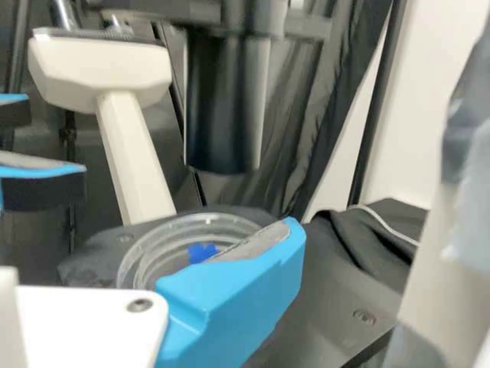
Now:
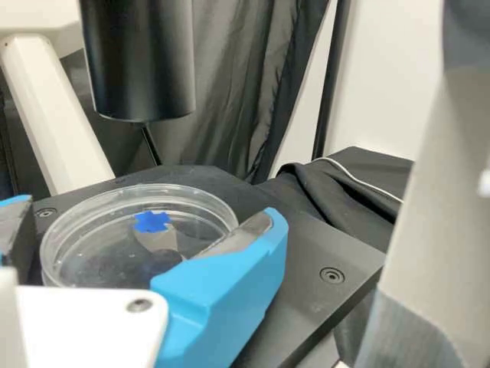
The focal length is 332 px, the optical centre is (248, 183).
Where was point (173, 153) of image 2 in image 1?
[213, 190]
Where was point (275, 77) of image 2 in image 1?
[315, 125]
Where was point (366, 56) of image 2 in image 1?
[406, 112]
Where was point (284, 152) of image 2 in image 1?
[319, 197]
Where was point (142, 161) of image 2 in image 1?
[184, 194]
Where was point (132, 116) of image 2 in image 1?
[211, 170]
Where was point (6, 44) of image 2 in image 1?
[103, 97]
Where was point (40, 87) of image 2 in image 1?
[126, 134]
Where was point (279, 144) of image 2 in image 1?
[314, 188]
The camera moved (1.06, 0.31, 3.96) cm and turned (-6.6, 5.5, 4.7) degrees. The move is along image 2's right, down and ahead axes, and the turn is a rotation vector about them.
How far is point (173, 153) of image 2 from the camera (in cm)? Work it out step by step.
In image 1: (213, 190)
Lens distortion: small
Corrected for the turn = (213, 190) rotated by (6.6, -5.5, -4.7) degrees = (179, 156)
Parallax in x = 179 - 173 = 6 px, too small to triangulate
Depth ≈ 102.0 cm
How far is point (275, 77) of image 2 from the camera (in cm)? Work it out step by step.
In image 1: (315, 125)
Lens distortion: small
Corrected for the turn = (315, 125) rotated by (6.6, -5.5, -4.7) degrees = (277, 82)
Parallax in y = 82 - 77 = 5 px, too small to triangulate
Depth ≈ 110.5 cm
